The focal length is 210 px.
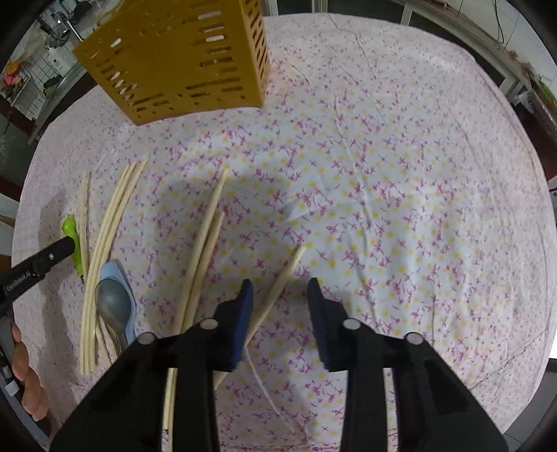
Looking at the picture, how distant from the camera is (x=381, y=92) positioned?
16.3cm

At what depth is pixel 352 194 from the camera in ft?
0.464

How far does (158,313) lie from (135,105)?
197 millimetres

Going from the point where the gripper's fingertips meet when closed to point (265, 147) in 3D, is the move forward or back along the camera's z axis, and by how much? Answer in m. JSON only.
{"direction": "forward", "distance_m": 0.027}

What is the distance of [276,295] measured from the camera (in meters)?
0.131

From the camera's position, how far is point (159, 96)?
148mm

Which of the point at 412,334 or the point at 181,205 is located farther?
the point at 181,205

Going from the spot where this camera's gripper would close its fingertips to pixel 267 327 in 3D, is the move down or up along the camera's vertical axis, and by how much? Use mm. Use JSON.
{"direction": "down", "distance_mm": 27}

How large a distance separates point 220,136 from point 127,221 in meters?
0.111

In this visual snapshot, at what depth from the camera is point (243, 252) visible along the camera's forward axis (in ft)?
0.456

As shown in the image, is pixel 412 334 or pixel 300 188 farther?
pixel 300 188

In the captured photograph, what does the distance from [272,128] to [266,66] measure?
7.6 centimetres

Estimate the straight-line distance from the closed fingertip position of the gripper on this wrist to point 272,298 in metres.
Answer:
0.009

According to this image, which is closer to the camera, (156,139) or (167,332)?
(167,332)

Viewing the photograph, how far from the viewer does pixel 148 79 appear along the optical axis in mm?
125

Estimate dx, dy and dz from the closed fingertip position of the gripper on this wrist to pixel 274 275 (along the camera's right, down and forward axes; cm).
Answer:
(-0.4, -0.6, 0.5)

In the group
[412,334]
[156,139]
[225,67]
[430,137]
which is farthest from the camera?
[156,139]

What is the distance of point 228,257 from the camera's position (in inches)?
5.48

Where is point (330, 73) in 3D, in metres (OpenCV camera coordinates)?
(0.052, -0.158, 0.173)

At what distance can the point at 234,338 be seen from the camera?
74mm

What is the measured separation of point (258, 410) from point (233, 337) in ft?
0.316

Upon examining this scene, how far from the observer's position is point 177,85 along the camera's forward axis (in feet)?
0.455

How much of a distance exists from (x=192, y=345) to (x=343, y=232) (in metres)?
0.110

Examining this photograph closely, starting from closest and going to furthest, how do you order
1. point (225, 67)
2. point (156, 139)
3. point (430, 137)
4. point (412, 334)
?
point (412, 334) < point (225, 67) < point (430, 137) < point (156, 139)

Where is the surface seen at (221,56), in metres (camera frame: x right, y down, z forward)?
(-0.042, -0.126, 0.115)

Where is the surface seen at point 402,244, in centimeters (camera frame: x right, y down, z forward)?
(8.4, 1.1, 13.0)

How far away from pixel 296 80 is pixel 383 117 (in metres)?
0.090
